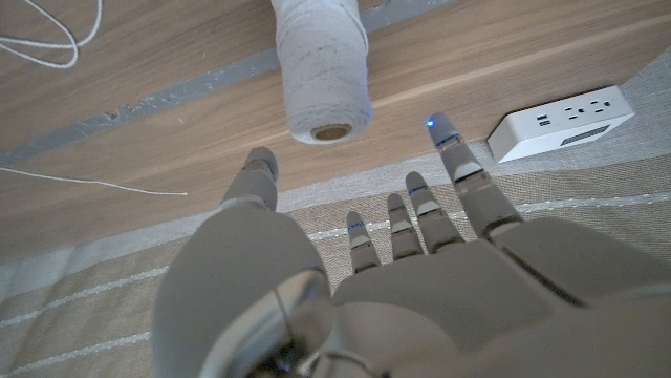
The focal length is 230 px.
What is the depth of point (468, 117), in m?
0.326
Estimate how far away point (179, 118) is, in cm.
24.5
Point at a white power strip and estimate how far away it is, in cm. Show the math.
Location: (561, 119)
Edge pixels: (553, 101), (565, 146)
Size in the image = √((565 - 553)² + (146 - 101)²) = 47 px
Real size ≈ 6.6 cm
Depth = focal length · real size / size in the image = 230 · 6.6 / 47 = 32.3 cm
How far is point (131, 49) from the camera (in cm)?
17.7
